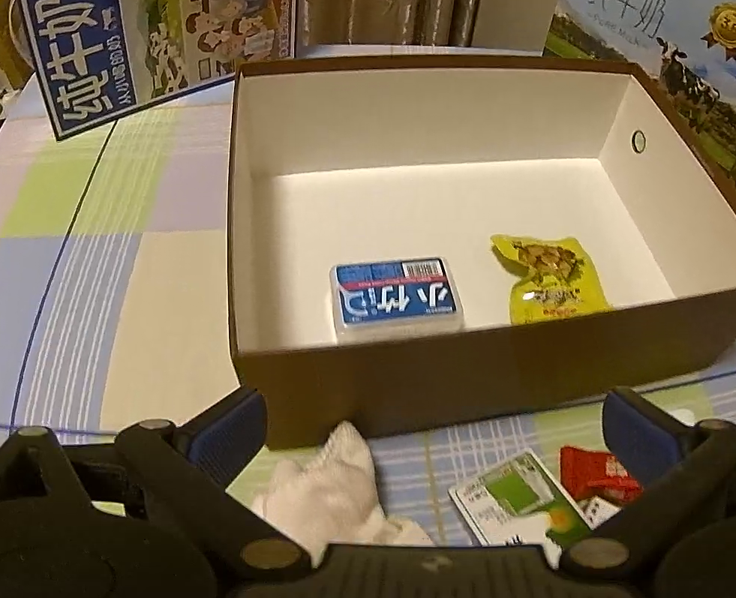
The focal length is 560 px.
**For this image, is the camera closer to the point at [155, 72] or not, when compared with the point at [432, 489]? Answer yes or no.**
no

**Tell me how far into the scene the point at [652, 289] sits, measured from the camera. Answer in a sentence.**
It's 42.4 cm away.

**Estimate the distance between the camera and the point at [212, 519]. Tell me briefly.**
Around 7.2 cm.

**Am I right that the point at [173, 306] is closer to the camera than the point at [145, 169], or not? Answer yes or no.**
yes

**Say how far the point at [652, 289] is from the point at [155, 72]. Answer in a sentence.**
They're about 50.6 cm apart.

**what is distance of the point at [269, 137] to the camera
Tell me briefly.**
Depth: 44.0 cm.

